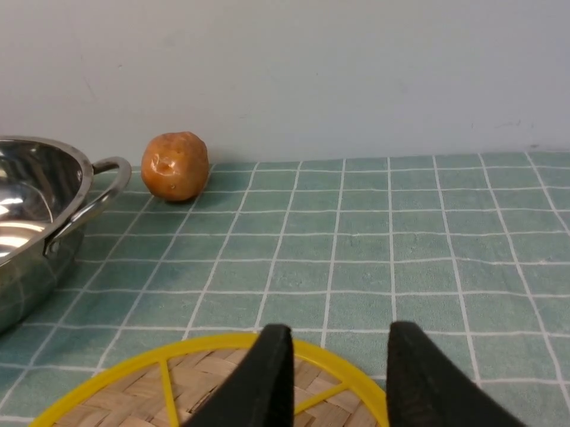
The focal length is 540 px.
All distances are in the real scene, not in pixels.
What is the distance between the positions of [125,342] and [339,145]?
28.8cm

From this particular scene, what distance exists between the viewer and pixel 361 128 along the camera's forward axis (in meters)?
0.527

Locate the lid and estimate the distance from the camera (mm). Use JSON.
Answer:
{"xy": [183, 379], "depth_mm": 301}

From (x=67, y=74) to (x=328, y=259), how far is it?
325 mm

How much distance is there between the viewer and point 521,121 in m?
0.498

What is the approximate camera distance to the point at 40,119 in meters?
0.577

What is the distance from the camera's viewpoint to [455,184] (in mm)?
479

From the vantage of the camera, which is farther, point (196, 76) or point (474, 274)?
point (196, 76)

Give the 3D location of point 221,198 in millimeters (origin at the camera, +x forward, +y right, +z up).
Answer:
(517, -60, 14)

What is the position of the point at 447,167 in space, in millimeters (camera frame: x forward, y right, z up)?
(511, 157, 44)

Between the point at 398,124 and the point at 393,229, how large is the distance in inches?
5.37

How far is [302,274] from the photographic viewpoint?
1.290 ft

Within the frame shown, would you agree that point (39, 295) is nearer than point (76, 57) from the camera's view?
Yes

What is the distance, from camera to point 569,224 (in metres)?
0.403

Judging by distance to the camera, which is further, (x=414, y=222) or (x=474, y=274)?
(x=414, y=222)

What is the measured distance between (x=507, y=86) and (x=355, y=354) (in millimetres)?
304

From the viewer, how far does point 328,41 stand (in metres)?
0.481

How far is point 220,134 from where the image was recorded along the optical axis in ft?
1.824
